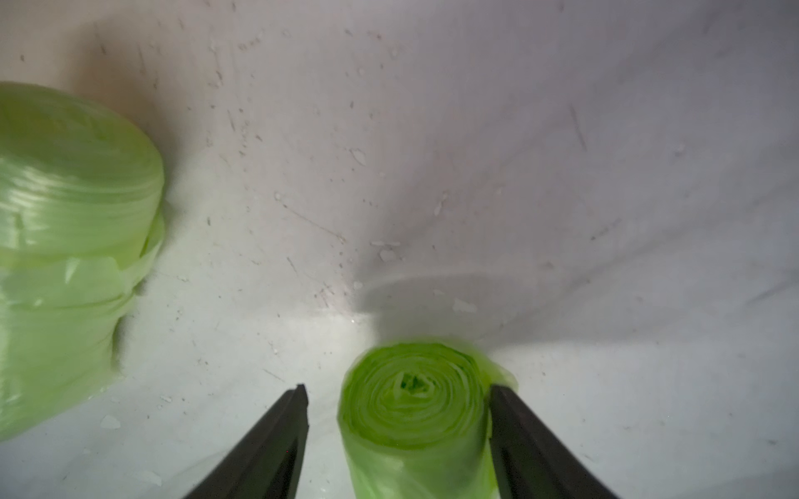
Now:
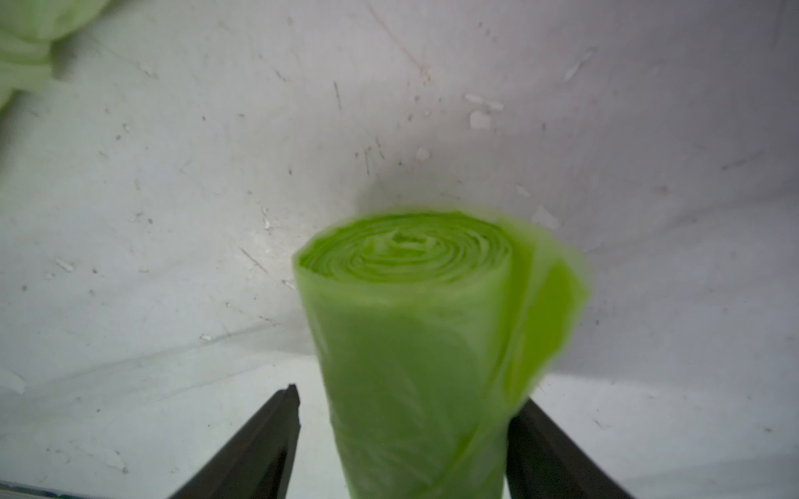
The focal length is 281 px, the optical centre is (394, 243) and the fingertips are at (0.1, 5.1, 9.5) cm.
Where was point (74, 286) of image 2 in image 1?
[174, 411]
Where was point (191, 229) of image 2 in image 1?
[230, 363]
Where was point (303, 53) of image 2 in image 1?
[263, 246]
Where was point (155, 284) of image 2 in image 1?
[219, 401]
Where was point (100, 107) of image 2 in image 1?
[164, 304]
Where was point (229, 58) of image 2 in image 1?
[224, 260]
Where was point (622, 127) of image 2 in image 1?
[493, 232]
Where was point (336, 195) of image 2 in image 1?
[311, 324]
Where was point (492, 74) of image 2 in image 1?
[383, 225]
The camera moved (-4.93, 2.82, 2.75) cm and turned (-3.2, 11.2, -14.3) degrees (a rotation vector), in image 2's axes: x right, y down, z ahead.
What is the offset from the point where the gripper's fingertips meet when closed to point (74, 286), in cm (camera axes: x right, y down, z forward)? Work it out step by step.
Same point in image 1: (174, 411)
Lens distortion: small, but non-square pixels can throw off triangulation
Depth ≈ 10.8 cm
Right of the camera = (x − centre x) × depth / focal length = (74 − 394) × 10.8 / 281 = -12.3 cm
Down from the camera = (y − centre y) × depth / focal length = (286 − 243) × 10.8 / 281 = 1.7 cm
Offset = (right, down, depth) − fingertips = (-12.3, 1.7, 10.8) − (0.1, 5.1, 9.5) = (-12.4, -3.4, 1.3) cm
Is that point where the fingertips would close? no
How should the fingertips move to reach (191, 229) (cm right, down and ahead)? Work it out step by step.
Same point in image 1: (230, 363)
Lens distortion: small, but non-square pixels can throw off triangulation
Depth ≈ 9.8 cm
Right of the camera = (x − centre x) × depth / focal length = (191 − 394) × 9.8 / 281 = -7.1 cm
Down from the camera = (y − centre y) × depth / focal length = (229 − 243) × 9.8 / 281 = -0.5 cm
Offset = (right, down, depth) − fingertips = (-7.1, -0.5, 9.8) − (0.1, 5.1, 9.5) = (-7.2, -5.6, 0.3) cm
Is that point where the fingertips would close? no
